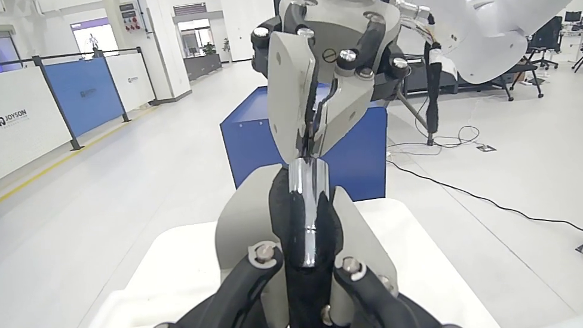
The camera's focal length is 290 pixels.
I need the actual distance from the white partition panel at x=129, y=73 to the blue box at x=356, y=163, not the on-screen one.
approx 581.0cm
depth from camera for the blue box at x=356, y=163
Approximately 72.9cm.
